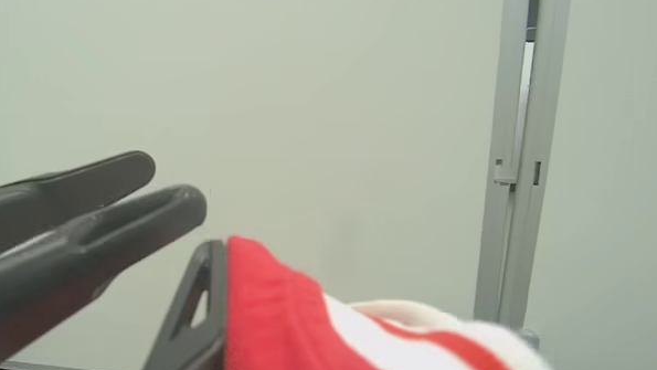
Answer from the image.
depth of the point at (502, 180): 87 centimetres
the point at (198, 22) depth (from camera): 84 centimetres
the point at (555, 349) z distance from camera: 90 centimetres
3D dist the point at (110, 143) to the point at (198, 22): 25 centimetres
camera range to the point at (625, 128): 84 centimetres
